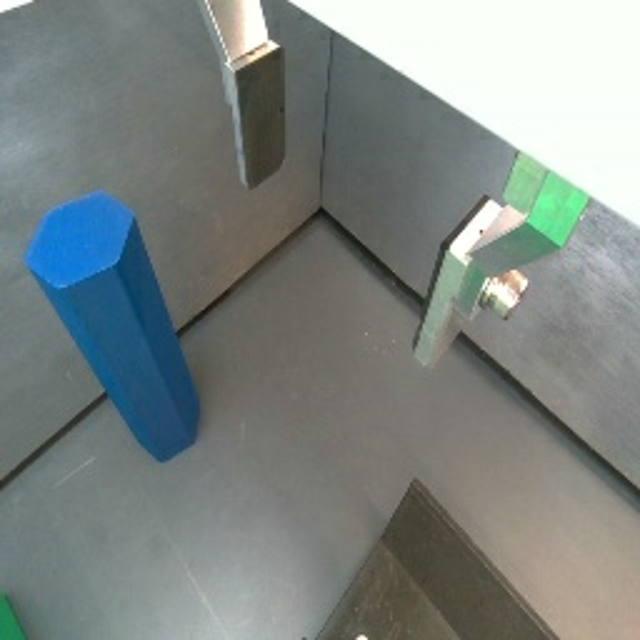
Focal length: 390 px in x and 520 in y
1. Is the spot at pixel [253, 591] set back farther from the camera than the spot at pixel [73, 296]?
yep
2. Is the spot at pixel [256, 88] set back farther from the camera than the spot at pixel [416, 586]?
nope
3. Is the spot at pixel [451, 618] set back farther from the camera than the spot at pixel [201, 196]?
nope
